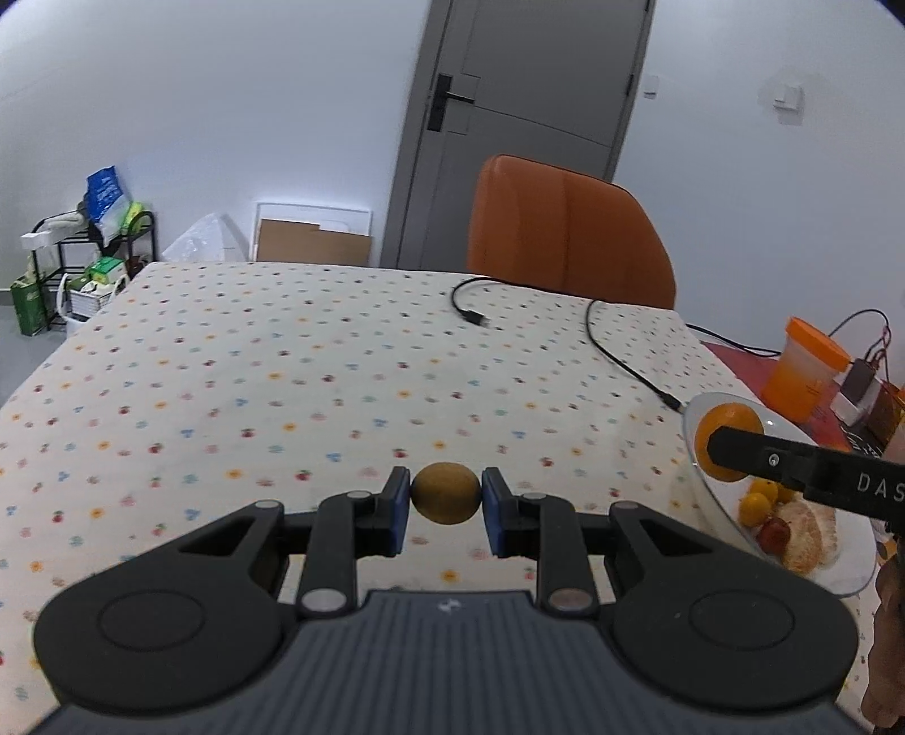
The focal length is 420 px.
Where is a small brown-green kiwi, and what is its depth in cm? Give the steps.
Pixel: (445, 500)
Edges: (445, 462), (445, 524)
Span in the image = 524 - 462 = 62 px
True span ~ 2.1 cm
Distance = focal length * true span / span in the image = 420 * 2.1 / 62 = 14.2 cm
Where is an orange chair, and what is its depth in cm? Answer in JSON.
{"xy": [566, 232], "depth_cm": 66.2}
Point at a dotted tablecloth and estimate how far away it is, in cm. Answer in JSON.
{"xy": [282, 385], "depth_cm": 26.3}
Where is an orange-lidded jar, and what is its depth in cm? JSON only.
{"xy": [806, 368], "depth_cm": 36.3}
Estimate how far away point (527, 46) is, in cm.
122.0
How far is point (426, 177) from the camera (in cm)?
148.9
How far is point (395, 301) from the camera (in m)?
0.400
